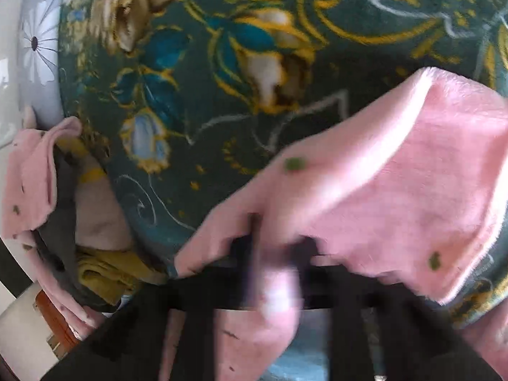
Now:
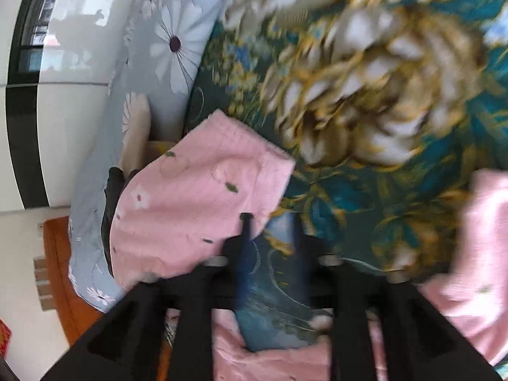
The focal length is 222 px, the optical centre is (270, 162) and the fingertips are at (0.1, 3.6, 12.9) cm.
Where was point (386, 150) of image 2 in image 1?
out of view
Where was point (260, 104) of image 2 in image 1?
[92, 37]
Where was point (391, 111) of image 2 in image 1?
out of view
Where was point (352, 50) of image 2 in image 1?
out of view
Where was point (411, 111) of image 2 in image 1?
out of view
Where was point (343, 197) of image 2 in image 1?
[163, 54]
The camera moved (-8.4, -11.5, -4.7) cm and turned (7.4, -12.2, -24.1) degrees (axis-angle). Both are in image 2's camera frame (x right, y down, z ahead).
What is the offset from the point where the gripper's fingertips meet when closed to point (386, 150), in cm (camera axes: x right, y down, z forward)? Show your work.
Match in image 1: out of view, so can't triangulate
Depth ≈ 17.4 cm
Right of the camera ≈ 10.1 cm
Down from the camera ≈ -1.0 cm
Offset = (right, down, depth) − fingertips = (10.1, -1.0, 17.4) − (0.1, 3.6, 12.9) = (10.0, -4.6, 4.5) cm
If I closed now, would that point be between the fingertips? no
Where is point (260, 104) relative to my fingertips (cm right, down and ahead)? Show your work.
Match in image 1: (92, 37)
Lens distortion: too large to triangulate
Depth ≈ 26.3 cm
Right of the camera ≈ -1.1 cm
Down from the camera ≈ -7.0 cm
Offset = (right, down, depth) − fingertips = (-1.1, -7.0, 26.3) − (0.1, 3.6, 12.9) = (-1.2, -10.6, 13.4) cm
If I closed now, would that point be between the fingertips? no
